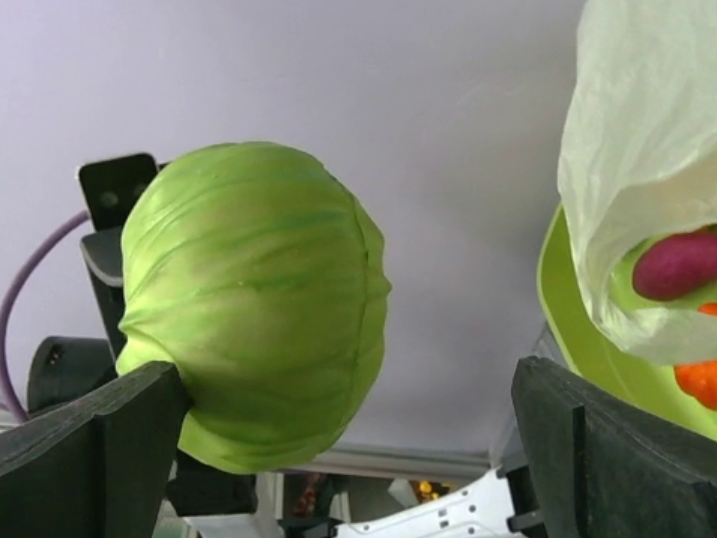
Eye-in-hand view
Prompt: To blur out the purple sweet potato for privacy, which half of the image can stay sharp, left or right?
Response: left

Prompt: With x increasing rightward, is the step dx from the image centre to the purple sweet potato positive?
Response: yes

